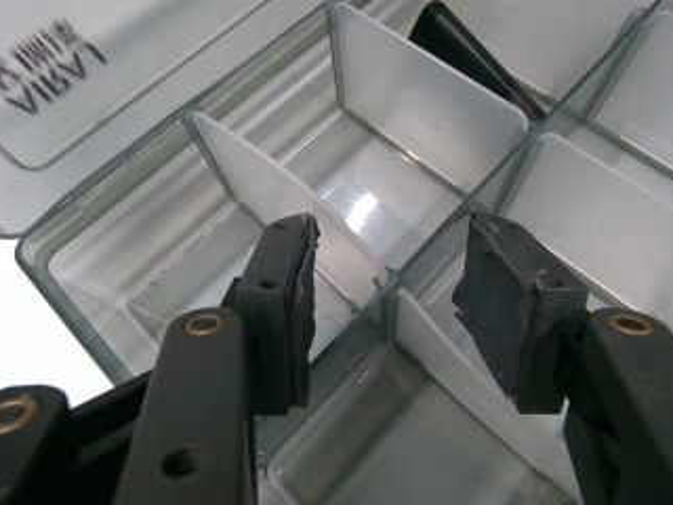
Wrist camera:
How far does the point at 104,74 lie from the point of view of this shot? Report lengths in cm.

17.7 cm

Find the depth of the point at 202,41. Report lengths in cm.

17.9 cm

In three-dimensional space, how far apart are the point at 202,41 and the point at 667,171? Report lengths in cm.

17.0 cm

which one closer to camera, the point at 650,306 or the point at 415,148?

the point at 650,306

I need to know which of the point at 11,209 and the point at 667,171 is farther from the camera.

the point at 11,209

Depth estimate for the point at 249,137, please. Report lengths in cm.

15.5 cm

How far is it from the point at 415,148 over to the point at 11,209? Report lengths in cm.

13.4 cm

